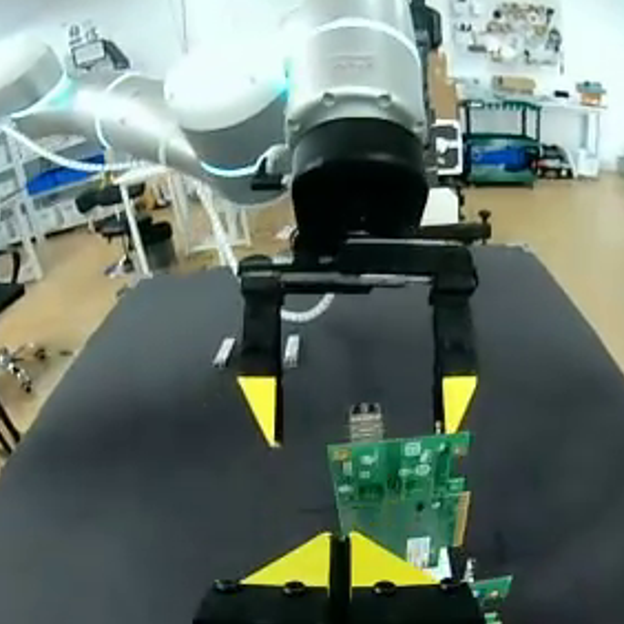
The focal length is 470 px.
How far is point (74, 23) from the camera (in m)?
2.751
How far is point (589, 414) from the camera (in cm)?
40.3
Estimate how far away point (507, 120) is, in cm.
353.0
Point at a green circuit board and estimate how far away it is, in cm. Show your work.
Location: (399, 490)
Opposite edges: (337, 510), (467, 498)
Size in the image = sqrt((467 - 337)^2 + (510 - 498)^2) = 131 px
Actual size: about 6.7 cm
Depth = focal length * actual size / size in the image = 470 * 6.7 / 131 = 24.0 cm
